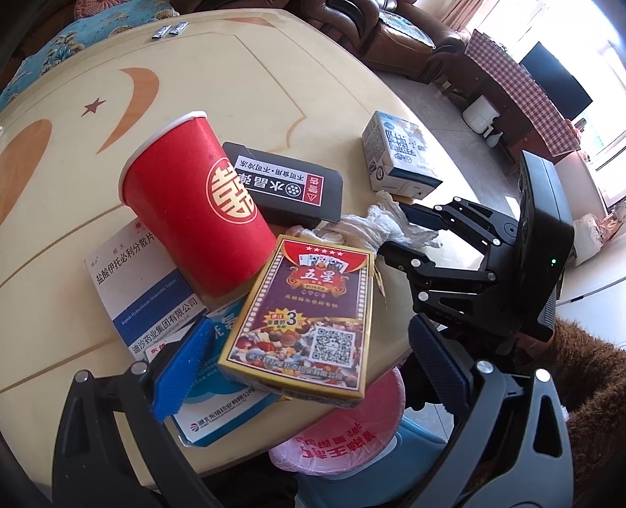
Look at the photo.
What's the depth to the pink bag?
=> around 396 mm
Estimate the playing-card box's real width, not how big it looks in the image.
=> around 59 mm
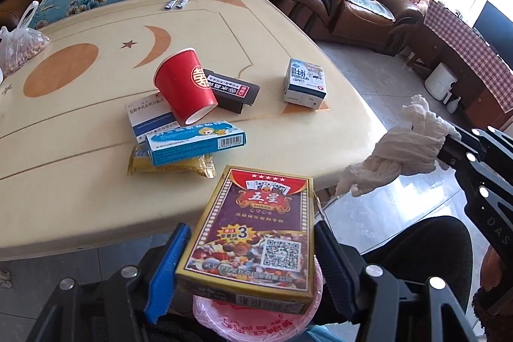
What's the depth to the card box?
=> around 110 mm
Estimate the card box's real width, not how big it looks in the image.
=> around 58 mm
